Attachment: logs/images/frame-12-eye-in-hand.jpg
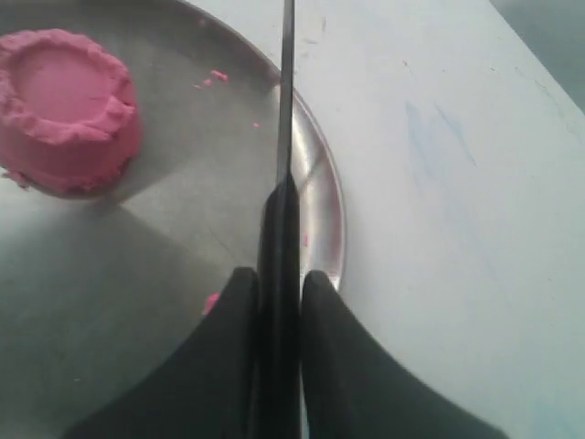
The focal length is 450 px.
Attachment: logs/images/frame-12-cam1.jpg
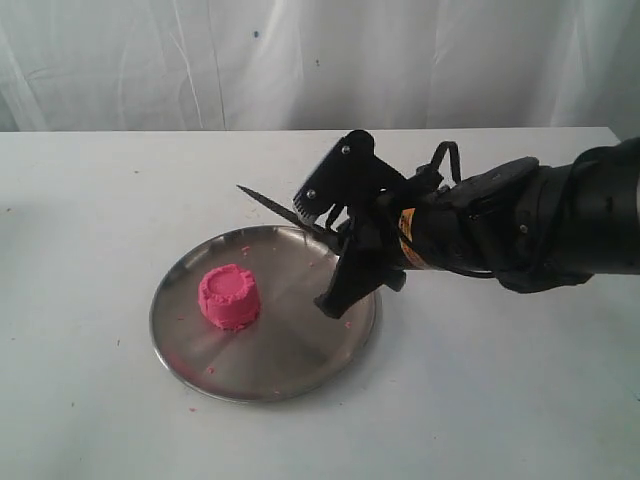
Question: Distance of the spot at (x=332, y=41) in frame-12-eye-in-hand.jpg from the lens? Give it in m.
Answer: about 0.339 m

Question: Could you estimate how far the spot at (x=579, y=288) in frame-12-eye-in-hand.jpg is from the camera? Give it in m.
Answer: about 0.296 m

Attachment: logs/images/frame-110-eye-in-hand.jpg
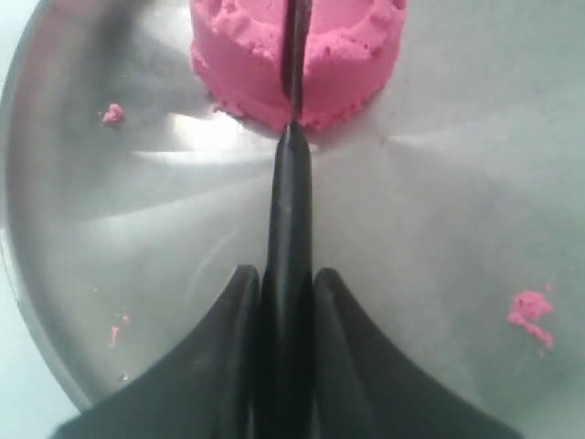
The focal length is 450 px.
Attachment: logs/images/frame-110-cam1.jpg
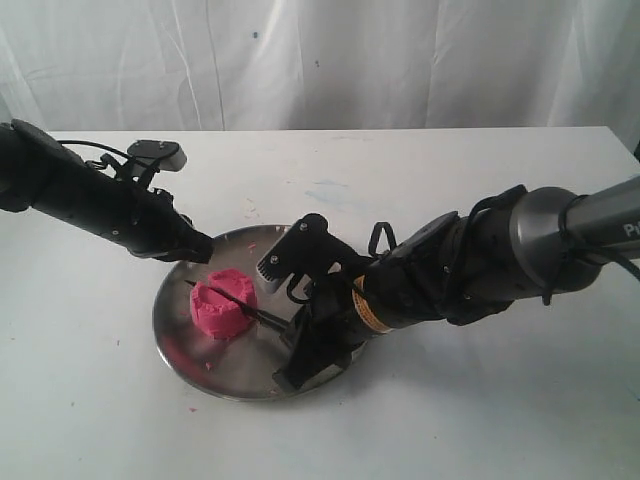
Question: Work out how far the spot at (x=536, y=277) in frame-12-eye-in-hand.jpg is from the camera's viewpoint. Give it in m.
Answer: about 0.290 m

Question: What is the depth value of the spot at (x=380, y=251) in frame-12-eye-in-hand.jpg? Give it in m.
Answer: about 0.267 m

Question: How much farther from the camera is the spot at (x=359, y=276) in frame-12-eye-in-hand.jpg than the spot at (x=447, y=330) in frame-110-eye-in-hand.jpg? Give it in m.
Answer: 0.110 m

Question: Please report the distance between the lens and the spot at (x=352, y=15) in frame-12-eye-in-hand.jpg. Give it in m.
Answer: about 0.360 m

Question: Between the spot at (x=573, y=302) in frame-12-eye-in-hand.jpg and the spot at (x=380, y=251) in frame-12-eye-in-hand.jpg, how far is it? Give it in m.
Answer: about 0.134 m

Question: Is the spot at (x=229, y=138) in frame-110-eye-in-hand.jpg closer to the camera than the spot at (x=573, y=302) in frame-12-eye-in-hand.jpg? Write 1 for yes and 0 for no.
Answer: 1

